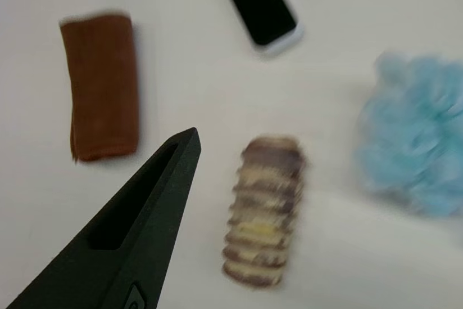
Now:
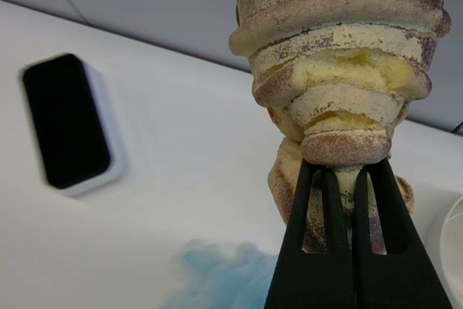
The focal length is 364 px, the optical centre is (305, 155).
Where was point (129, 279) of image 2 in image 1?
[322, 108]
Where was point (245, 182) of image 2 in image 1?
[402, 25]
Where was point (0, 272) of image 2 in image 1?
[232, 111]
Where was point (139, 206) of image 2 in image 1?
[319, 56]
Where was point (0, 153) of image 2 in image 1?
[210, 33]
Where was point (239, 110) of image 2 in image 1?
out of view
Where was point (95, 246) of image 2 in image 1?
[293, 88]
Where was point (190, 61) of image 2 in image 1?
out of view
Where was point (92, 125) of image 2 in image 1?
out of view
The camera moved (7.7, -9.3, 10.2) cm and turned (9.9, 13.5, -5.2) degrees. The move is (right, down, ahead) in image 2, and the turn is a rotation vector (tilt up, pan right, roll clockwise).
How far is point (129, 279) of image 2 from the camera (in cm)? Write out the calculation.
Match in image 1: (322, 108)
Lens distortion: small
Without the rotation = (322, 108) rotated by (-9.9, -13.5, 5.2) degrees = (237, 169)
Shift in y = 169 − 279 = -110 px
Pixels from centre = 169 − 155 = 14 px
Depth = (focal length × move down − pixels from centre × move ahead) / shift = (364 × (-9.3) − 14 × 10.2) / (-110) = (-3385.2 − 142.8) / (-110) = -3528 / (-110) = 32.1 cm
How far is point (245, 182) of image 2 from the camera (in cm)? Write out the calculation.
Match in image 1: (402, 25)
Lens distortion: small
Without the rotation = (402, 25) rotated by (-9.9, -13.5, 5.2) degrees = (319, 101)
Shift in y = 101 − 182 = -81 px
Pixels from centre = 101 − 155 = -54 px
Depth = (focal length × move down − pixels from centre × move ahead) / shift = (364 × (-9.3) − (-54) × 10.2) / (-81) = (-3385.2 − (-550.8)) / (-81) = -2834.4 / (-81) = 35.0 cm
